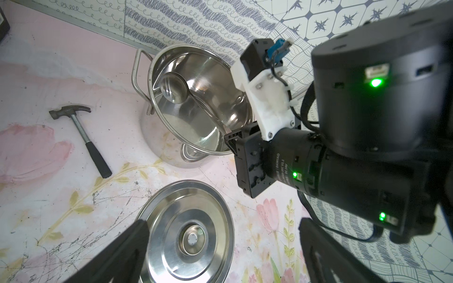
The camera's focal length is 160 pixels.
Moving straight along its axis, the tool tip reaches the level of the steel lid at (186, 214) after 21.0 cm.
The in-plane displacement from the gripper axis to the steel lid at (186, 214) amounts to 9.2 cm to the left and 25.0 cm down.
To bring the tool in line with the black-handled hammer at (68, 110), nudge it left.
